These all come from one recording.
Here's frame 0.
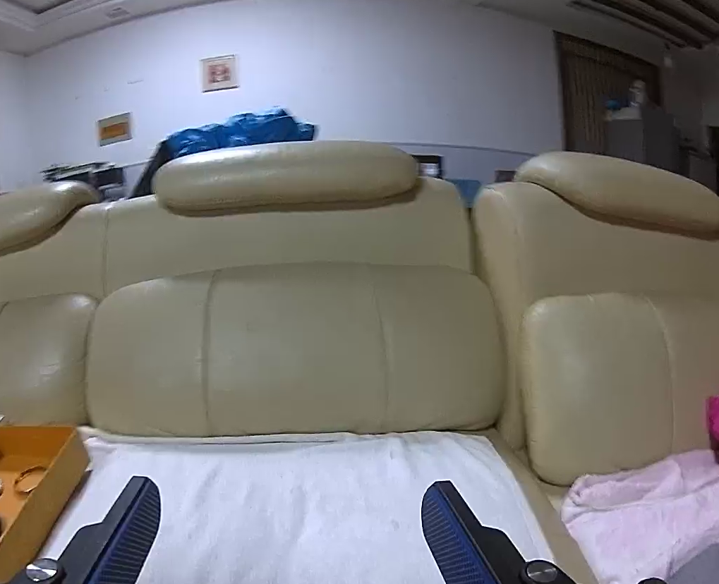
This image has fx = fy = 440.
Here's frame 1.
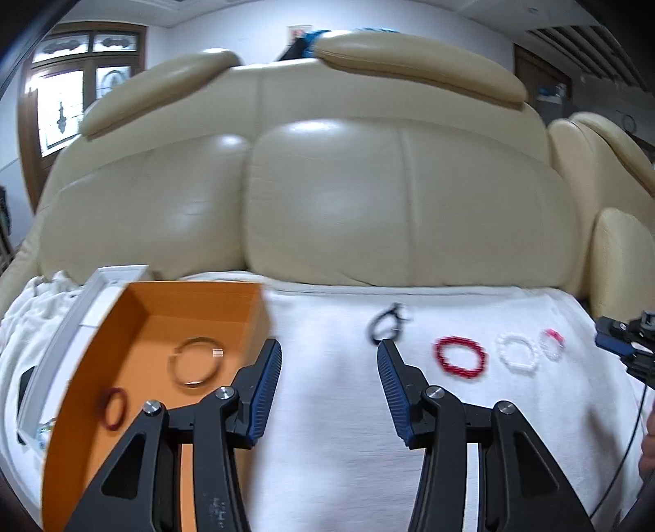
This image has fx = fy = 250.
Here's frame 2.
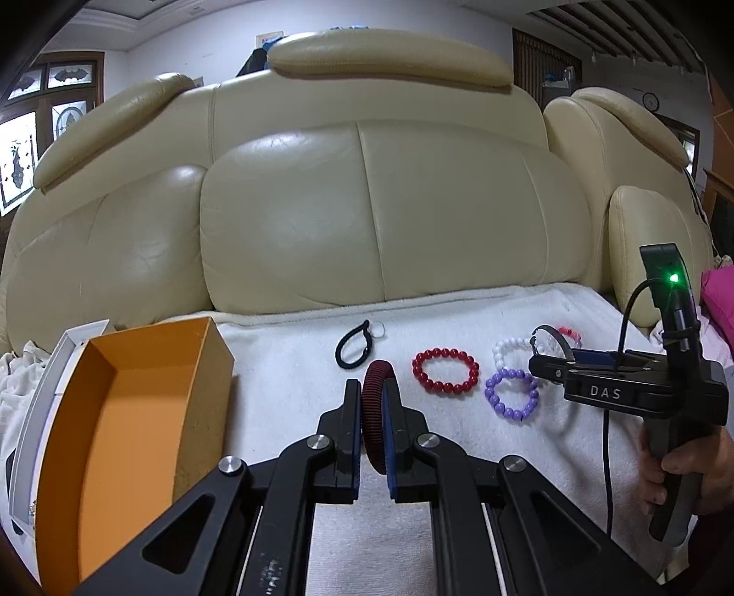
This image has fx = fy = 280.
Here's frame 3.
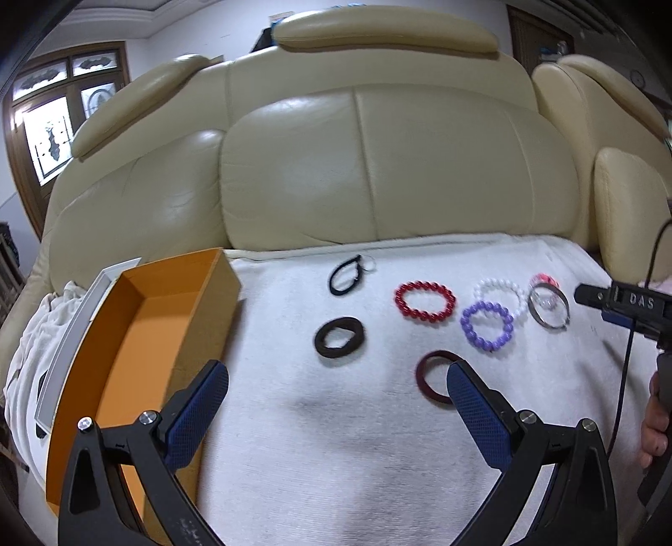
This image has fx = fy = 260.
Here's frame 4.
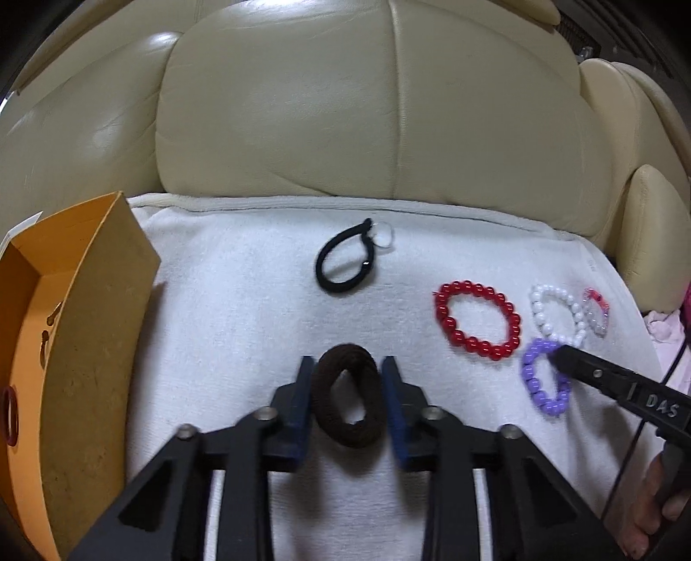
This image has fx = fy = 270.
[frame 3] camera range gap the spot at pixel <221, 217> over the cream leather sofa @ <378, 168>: 8.6 cm
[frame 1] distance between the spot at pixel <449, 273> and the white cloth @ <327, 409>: 24.5 cm
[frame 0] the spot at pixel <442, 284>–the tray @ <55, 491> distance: 68.1 cm
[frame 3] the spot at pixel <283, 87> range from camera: 38.6 cm
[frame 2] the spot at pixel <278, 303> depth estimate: 34.1 cm
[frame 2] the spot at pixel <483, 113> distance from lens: 41.9 cm
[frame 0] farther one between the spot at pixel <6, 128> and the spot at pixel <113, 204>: The spot at pixel <6, 128>
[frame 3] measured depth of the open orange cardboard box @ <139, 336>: 27.0 cm
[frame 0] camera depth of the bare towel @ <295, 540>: 41.0 cm
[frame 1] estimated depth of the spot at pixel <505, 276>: 33.1 cm
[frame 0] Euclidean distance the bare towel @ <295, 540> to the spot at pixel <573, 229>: 67.1 cm
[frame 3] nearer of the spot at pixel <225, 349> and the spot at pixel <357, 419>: The spot at pixel <357, 419>
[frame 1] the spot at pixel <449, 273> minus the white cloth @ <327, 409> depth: 12.1 cm
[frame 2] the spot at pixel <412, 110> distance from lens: 39.9 cm
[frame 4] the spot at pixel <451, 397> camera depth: 12.4 cm
